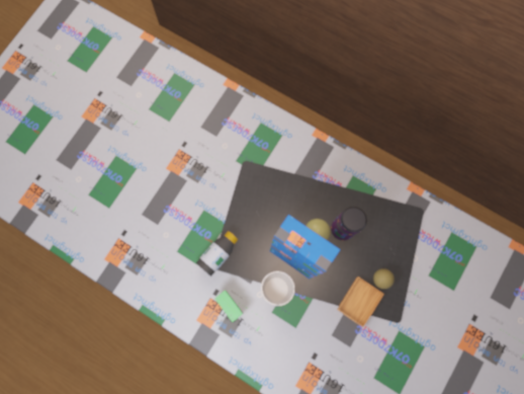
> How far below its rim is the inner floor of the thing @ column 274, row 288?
6 centimeters
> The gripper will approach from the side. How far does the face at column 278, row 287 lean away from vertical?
90°
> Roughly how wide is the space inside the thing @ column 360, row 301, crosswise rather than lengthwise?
6 centimeters
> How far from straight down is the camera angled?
13°
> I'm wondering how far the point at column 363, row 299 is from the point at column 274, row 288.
20 centimeters
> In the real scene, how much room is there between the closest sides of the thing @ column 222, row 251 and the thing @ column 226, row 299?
4 centimeters
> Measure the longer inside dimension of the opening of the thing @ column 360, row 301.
8 centimeters
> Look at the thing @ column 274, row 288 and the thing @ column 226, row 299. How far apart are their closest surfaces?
5 centimeters
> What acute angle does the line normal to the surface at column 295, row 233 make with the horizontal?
90°
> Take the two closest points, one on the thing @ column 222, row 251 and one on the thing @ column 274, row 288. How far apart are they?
9 centimeters
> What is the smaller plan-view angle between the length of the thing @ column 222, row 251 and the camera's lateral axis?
50°
